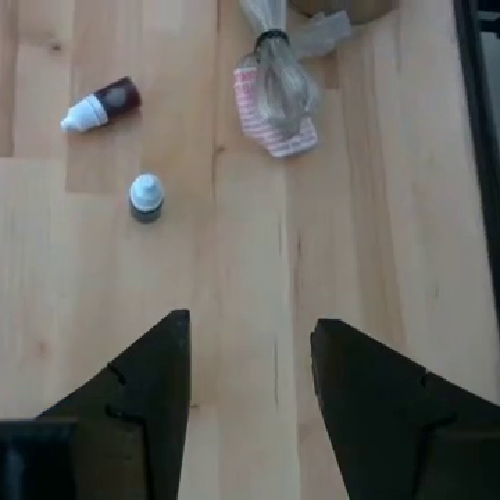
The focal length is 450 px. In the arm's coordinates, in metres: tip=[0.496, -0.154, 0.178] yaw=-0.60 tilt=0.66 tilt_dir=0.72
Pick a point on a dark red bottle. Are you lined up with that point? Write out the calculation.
Dark red bottle: pixel (103, 106)
Going straight down, the gripper lands at: (184, 365)
Offset right in the picture ≈ -0.052 m
Offset up in the picture ≈ 0.144 m
Picture right, in the arm's axes = (cos(yaw), sin(yaw)) = (cos(-0.60), sin(-0.60)) = (0.825, -0.565)
Picture up, in the arm's axes = (-sin(yaw), cos(yaw)) = (0.565, 0.825)
Move = offset right * picture right + offset up * picture up = -0.052 * (0.825, -0.565) + 0.144 * (0.565, 0.825) = (0.038, 0.148) m
Goal = tip + move = (0.496, -0.154) + (0.038, 0.148) = (0.534, -0.006) m
Length of the move = sqrt(0.038^2 + 0.148^2) = 0.153 m
Lined up (within 0.02 m)? 0.153 >= 0.02, so no
